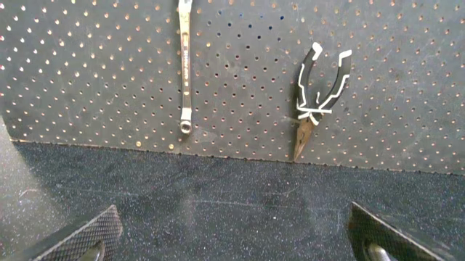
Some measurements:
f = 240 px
What translation, sideways and vertical only, points the jaws at the pegboard at (95, 72) in meters? The gripper is lined up with the pegboard at (95, 72) once it moves 0.201 metres left and 0.001 metres up.
Identify whether the wrench at (187, 72) is left or right of the gripper in the image. To center on the wrench at (187, 72), the arm must translate left.
State the up/down offset of the wrench at (187, 72) from the gripper's pointing line in the gripper's frame. Use meters. Looking through the wrist camera, the vertical separation between the gripper's forward line and the wrench at (187, 72) is 0.003 metres up.
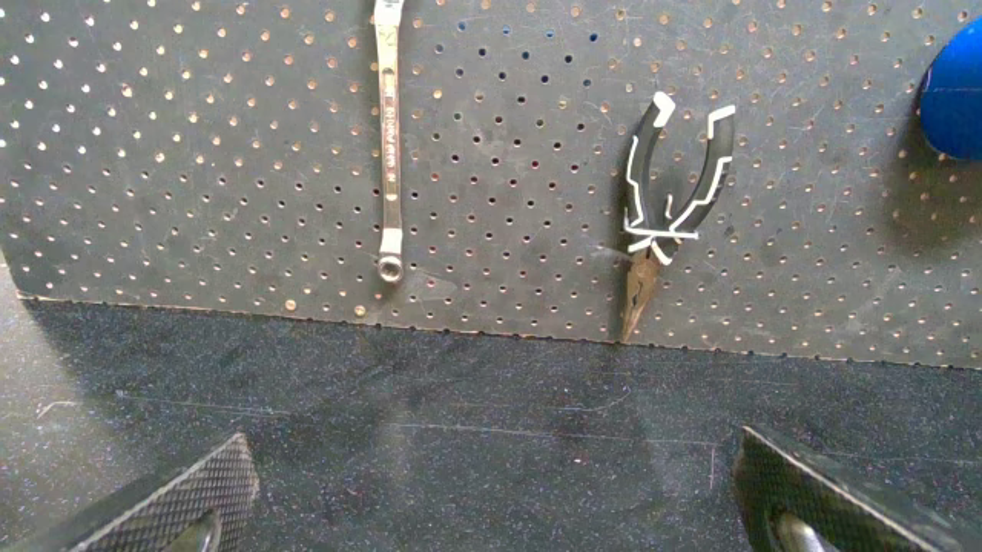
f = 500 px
What translation, sideways and vertical only, points the jaws at the wrench at (387, 140) in meters? The gripper is lined up with the wrench at (387, 140) once it moves 0.074 metres left and 0.012 metres up.
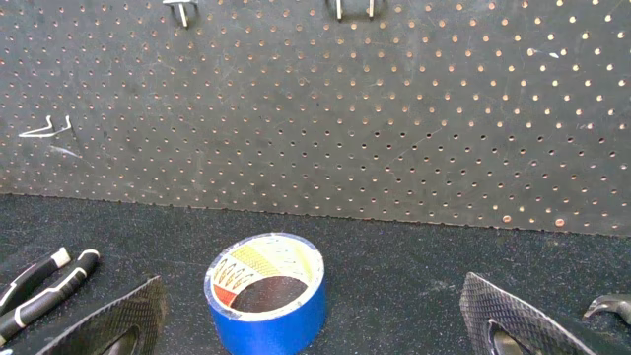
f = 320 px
What translation, sideways and vertical only, points the jaws at the tape roll at (266, 290) in meters? The gripper is lined up with the tape roll at (266, 290) once it moves 0.046 metres left and 0.154 metres down.
